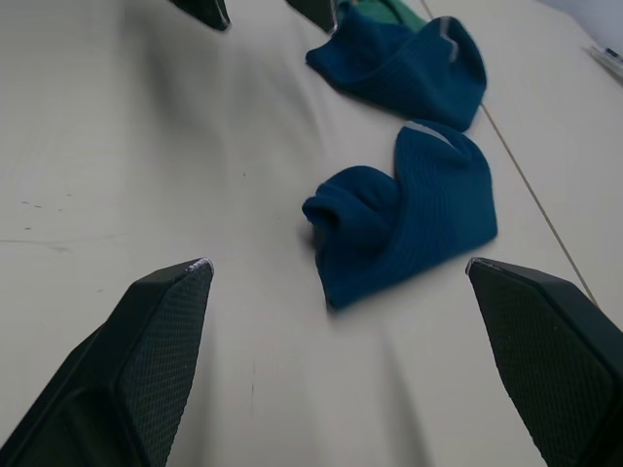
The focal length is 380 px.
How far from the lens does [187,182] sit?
194 mm

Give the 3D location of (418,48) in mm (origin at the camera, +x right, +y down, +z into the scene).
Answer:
(85, -146, 301)

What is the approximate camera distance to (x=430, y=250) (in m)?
0.212

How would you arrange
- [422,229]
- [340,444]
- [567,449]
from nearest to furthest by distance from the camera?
[567,449], [340,444], [422,229]

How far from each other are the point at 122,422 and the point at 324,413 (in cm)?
11.4

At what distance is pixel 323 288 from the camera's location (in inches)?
7.28

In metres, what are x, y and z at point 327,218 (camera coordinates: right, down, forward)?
(0.008, -0.006, 0.191)

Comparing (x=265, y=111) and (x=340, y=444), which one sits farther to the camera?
(x=265, y=111)

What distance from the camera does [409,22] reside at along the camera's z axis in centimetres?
36.6

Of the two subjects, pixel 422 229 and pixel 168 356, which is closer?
pixel 168 356

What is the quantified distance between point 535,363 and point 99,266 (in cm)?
15.6

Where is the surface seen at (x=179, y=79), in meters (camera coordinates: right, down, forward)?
(-0.080, -0.093, 0.231)

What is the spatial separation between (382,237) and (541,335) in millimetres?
130

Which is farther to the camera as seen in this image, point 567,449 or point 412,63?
point 412,63

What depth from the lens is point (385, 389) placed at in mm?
172

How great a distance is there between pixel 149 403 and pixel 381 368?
0.133 meters

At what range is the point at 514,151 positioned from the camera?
363 mm

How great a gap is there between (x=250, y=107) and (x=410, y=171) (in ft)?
0.365

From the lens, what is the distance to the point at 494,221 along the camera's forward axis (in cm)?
26.7

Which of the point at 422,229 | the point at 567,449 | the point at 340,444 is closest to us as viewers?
the point at 567,449

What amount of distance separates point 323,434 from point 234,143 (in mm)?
158

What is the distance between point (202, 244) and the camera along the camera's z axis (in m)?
0.178

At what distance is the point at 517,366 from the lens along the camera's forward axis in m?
0.080
